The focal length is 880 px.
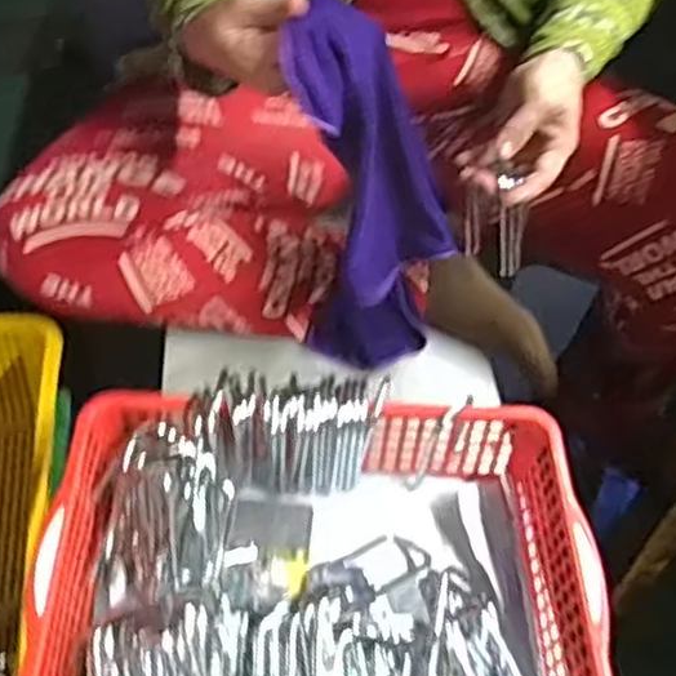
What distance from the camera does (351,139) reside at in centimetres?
62.6

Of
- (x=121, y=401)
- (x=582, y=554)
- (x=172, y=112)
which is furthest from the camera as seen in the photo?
(x=172, y=112)

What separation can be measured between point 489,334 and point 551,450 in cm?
18.2

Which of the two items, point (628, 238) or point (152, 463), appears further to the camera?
point (628, 238)

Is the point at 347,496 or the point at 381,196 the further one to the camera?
the point at 347,496

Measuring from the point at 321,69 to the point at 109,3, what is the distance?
351mm

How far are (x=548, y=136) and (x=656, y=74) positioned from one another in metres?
0.539

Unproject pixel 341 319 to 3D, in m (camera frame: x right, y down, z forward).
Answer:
(0.003, -0.018, 0.809)

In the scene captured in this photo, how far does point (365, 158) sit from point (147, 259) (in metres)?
0.205

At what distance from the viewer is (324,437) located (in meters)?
0.682

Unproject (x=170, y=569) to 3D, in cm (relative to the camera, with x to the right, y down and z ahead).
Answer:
(-12.1, 16.5, 65.7)

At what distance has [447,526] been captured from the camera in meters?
0.721

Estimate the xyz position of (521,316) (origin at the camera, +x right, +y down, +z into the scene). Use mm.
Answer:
(167, -20, 804)

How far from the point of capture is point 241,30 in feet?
1.954

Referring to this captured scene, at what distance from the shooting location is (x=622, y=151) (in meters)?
0.768

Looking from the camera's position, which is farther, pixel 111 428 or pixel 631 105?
pixel 631 105

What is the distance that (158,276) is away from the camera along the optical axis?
0.722m

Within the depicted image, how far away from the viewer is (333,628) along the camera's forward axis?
59.5 cm

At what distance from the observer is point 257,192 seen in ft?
2.597

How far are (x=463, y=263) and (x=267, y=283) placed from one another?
0.623ft

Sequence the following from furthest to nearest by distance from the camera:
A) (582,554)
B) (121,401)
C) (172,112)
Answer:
(172,112), (121,401), (582,554)

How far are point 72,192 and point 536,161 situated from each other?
0.373m

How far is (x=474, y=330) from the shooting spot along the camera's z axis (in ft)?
2.771
